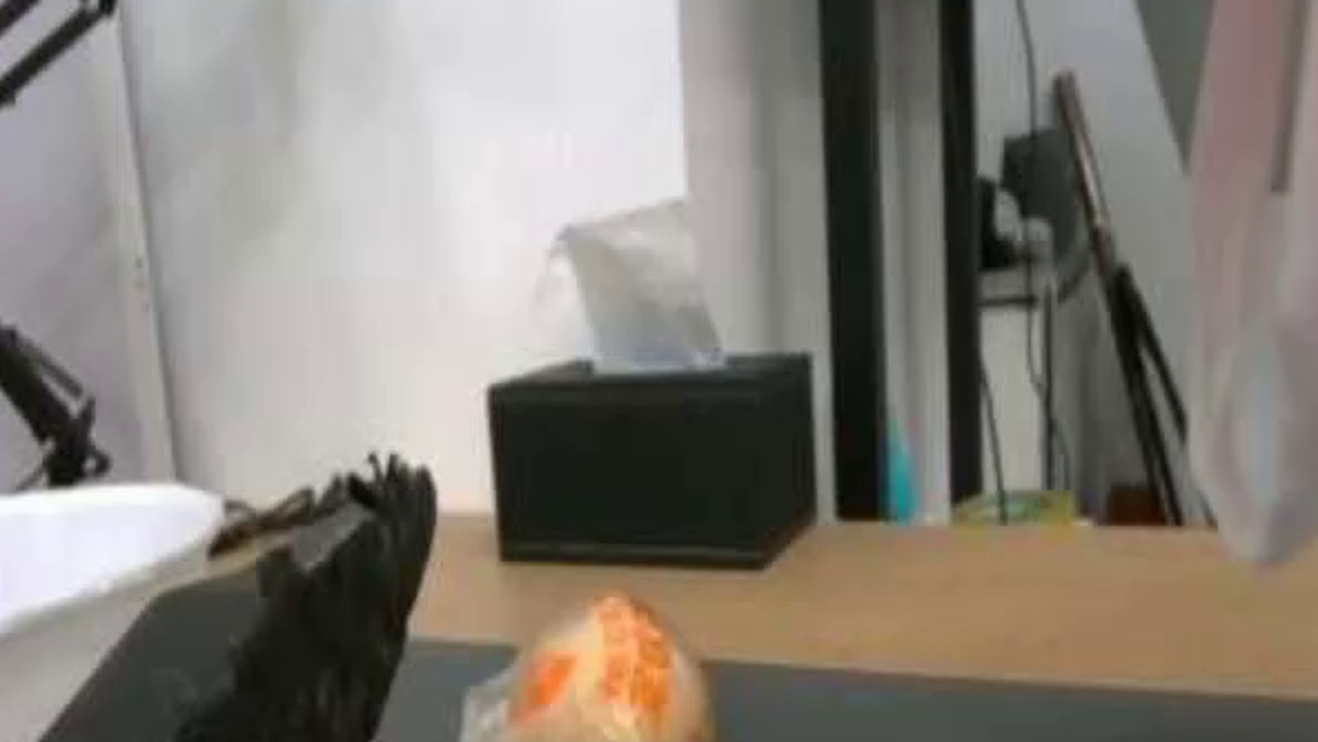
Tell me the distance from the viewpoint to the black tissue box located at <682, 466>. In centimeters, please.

71.6 cm from the camera.

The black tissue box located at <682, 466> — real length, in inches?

around 8.8 in

